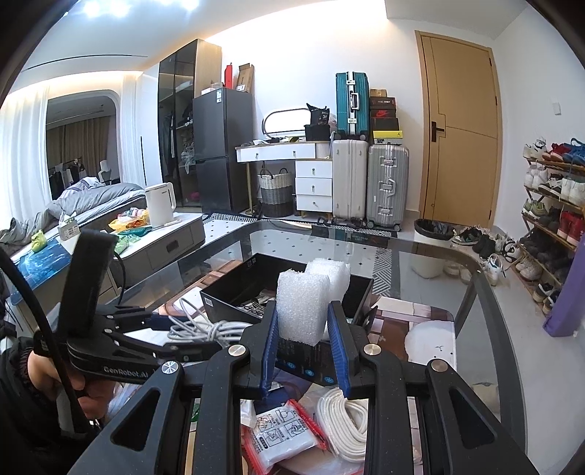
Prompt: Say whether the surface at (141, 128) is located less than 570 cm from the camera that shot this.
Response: Yes.

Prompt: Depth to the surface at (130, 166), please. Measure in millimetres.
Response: Approx. 2562 mm.

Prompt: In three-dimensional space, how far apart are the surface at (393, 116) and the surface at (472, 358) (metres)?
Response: Approx. 1.981 m.

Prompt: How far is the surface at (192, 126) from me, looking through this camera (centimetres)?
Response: Approx. 206.9 cm.

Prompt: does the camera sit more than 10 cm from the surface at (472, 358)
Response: Yes.

